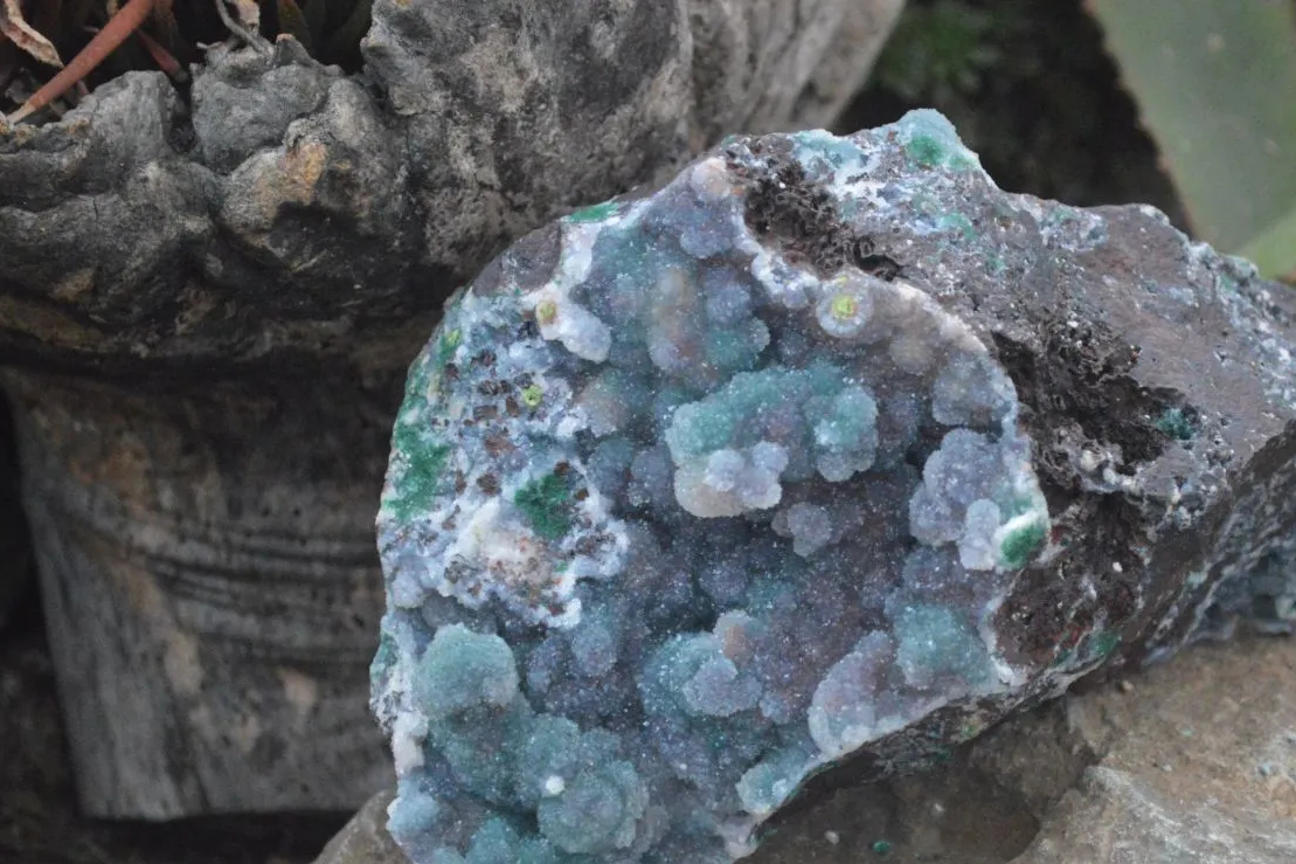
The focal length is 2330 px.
| camera range to the mineral specimen | 16in. |
